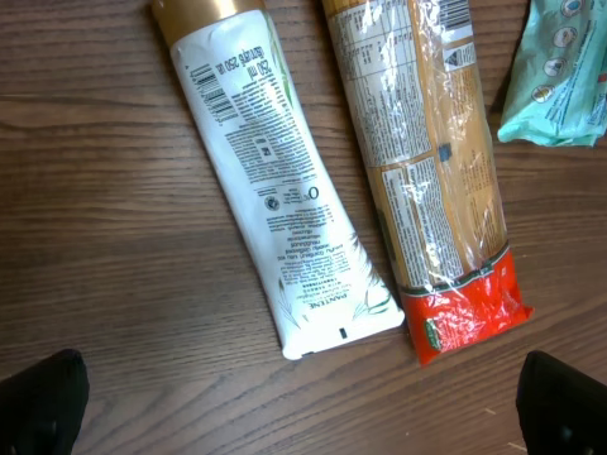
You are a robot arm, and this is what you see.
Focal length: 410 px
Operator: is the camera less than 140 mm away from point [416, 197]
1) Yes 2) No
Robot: 2)
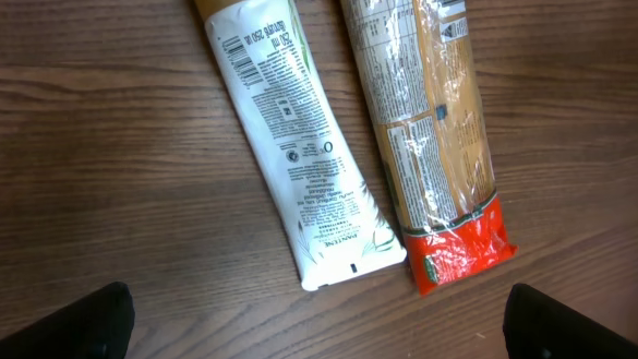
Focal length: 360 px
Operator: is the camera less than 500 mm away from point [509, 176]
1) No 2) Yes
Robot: 2)
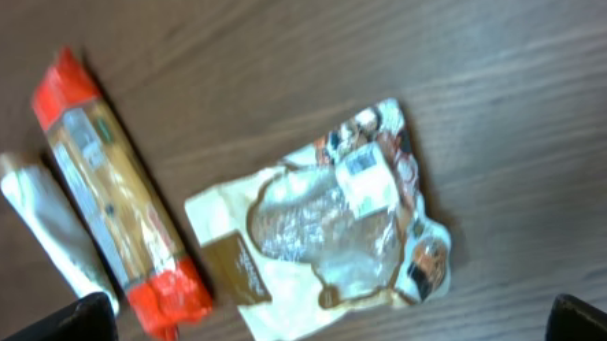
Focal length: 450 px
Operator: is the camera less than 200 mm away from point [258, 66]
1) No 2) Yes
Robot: 1)
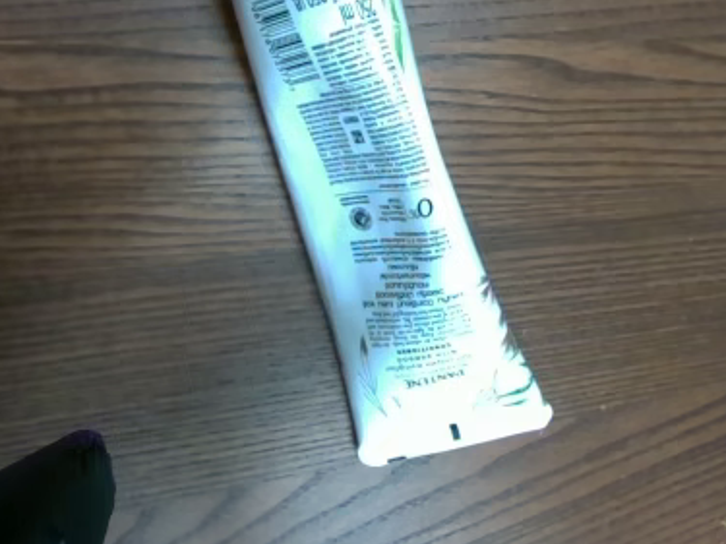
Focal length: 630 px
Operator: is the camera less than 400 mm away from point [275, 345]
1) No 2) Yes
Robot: 2)
